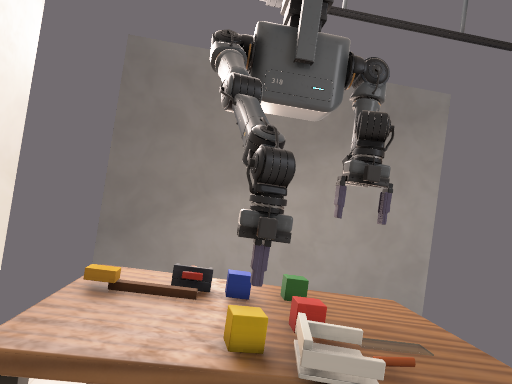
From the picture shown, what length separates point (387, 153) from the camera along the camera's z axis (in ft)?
14.959

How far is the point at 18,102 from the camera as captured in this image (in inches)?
83.80

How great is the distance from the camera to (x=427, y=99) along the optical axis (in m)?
4.624

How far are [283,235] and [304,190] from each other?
148.87 inches

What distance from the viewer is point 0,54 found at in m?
1.900

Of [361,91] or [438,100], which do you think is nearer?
[361,91]

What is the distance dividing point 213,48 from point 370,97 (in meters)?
0.527

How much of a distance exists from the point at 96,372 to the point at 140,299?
0.342 metres

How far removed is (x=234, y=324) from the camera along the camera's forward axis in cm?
68.0

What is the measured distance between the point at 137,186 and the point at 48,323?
12.077ft

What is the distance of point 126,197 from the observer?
4.226 meters

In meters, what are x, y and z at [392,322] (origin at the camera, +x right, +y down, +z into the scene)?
(0.367, 0.351, 1.046)

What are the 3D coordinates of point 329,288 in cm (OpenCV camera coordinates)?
(84.3, 110.7, 445.9)

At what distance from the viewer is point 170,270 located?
4.266 metres

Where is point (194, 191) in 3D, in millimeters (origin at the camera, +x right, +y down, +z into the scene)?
(-682, -6, 4307)

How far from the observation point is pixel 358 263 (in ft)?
14.768

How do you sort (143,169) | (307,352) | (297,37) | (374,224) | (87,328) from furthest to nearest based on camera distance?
1. (374,224)
2. (143,169)
3. (297,37)
4. (87,328)
5. (307,352)

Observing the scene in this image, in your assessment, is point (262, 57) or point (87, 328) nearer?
point (87, 328)

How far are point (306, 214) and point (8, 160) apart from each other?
3.050 m

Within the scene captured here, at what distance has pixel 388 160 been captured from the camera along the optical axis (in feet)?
14.959

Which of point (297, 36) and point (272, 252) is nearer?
point (297, 36)

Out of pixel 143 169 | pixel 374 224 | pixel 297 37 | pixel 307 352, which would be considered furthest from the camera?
pixel 374 224

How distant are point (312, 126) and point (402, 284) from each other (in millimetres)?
2127
